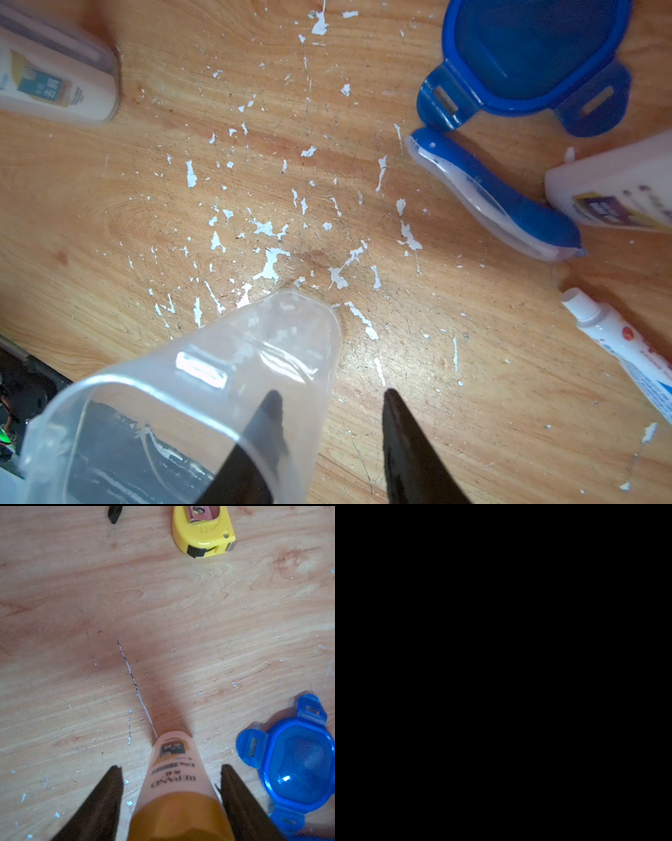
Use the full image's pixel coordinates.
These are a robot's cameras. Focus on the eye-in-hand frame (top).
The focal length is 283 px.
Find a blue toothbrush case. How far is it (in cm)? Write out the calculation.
Location: (493, 201)
Endpoints: (406, 142), (575, 256)
Span in pixels = √((575 - 406)² + (256 - 142)²) = 204 px
Physical span ≈ 10.8 cm
Distance from the camera = focal length × physical span / span in pixels = 283 × 10.8 / 204 = 15.0 cm
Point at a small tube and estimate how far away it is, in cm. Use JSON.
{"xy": [655, 374], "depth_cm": 13.8}
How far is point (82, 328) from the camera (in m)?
0.279
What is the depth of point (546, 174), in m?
0.158
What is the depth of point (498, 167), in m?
0.165
